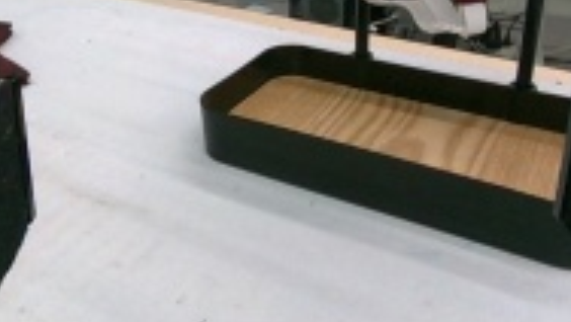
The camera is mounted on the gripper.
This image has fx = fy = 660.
The point at column 299, row 47 — depth? Answer in cm. Answer in JSON.
Answer:
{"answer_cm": 40.5}
Now determine: the point at column 523, row 144 or the point at column 259, row 256, which is farther from the camera? Answer in JSON.
Answer:
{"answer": "point at column 523, row 144"}
how about the point at column 156, row 162, is it farther than 60 cm from the camera
Answer in JSON.
Answer:
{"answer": false}
